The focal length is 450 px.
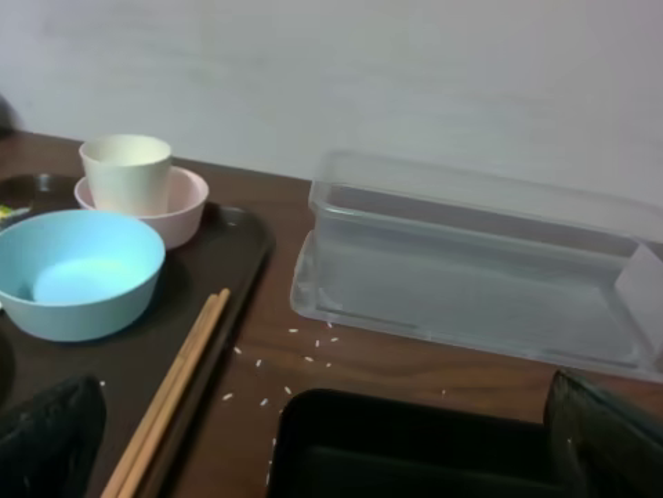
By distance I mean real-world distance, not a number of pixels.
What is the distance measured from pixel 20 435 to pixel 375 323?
1.054ft

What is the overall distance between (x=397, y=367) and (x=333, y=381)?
2.09 inches

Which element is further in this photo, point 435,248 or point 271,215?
point 271,215

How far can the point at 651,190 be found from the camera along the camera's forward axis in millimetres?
586

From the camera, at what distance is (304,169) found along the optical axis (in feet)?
2.020

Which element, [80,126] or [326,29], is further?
[80,126]

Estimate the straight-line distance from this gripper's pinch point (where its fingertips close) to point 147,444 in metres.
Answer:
0.197

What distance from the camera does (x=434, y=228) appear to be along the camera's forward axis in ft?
1.029

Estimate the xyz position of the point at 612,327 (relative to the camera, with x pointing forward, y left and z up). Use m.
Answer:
(0.372, -0.230, -0.064)

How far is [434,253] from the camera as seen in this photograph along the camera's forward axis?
336 millimetres

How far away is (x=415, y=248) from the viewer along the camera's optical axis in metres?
0.333

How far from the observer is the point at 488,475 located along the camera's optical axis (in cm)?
27.3

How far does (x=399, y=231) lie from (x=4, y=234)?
0.935 ft

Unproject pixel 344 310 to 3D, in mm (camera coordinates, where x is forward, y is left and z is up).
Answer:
(384, -11, -52)

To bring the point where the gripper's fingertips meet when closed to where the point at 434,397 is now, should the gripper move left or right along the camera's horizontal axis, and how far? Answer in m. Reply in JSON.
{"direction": "right", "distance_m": 0.076}

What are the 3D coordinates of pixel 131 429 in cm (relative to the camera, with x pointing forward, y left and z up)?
(25.9, 11.8, -10.6)

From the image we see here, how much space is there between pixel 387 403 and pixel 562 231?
0.287 meters

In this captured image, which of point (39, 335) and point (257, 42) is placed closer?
point (39, 335)

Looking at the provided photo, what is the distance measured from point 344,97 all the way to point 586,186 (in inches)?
13.15

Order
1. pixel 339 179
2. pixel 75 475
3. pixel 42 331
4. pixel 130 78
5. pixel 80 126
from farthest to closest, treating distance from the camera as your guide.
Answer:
pixel 80 126, pixel 130 78, pixel 339 179, pixel 42 331, pixel 75 475

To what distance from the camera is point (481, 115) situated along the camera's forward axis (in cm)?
55.8

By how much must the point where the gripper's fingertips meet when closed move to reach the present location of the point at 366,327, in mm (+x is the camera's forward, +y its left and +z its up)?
(278, -32, -30)

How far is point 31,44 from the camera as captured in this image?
564 mm

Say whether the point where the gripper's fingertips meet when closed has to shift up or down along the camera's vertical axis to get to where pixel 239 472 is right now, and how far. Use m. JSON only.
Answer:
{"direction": "down", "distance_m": 0.091}

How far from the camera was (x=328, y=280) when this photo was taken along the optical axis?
1.239 feet

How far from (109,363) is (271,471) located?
139 mm

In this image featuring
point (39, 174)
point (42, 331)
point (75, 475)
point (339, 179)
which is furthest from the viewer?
point (39, 174)
